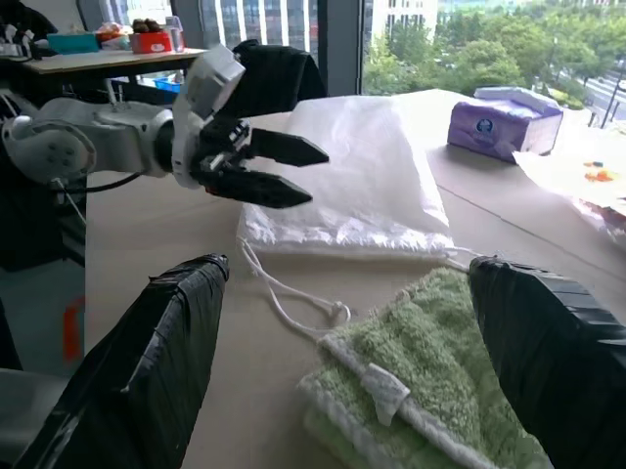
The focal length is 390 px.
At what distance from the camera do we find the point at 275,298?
0.285 metres

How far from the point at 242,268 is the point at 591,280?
285 millimetres

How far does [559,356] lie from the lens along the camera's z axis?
65 millimetres

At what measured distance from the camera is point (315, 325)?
10.38 inches

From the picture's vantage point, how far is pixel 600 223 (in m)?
0.363

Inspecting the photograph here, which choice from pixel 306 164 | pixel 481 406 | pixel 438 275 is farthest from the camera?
pixel 306 164

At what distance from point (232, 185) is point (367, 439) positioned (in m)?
0.202

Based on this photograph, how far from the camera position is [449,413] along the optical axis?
167mm

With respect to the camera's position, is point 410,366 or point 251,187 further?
point 251,187

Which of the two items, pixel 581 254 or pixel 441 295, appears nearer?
pixel 441 295

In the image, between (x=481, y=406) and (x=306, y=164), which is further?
(x=306, y=164)

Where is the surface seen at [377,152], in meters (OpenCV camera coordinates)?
(0.076, -0.085, 0.404)

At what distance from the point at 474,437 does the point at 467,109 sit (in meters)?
0.507

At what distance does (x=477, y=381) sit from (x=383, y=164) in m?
0.247

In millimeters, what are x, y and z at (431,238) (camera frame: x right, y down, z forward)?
(109, 5, 328)

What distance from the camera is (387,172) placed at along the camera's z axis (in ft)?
1.253

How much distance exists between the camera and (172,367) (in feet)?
0.216

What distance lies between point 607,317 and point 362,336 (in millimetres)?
153

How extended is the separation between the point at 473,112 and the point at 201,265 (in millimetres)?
563

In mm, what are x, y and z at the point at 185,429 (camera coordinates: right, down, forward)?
(-22, 36, 70)

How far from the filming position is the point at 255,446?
188 mm

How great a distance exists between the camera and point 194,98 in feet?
0.953

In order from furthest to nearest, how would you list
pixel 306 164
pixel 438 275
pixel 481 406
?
1. pixel 306 164
2. pixel 438 275
3. pixel 481 406
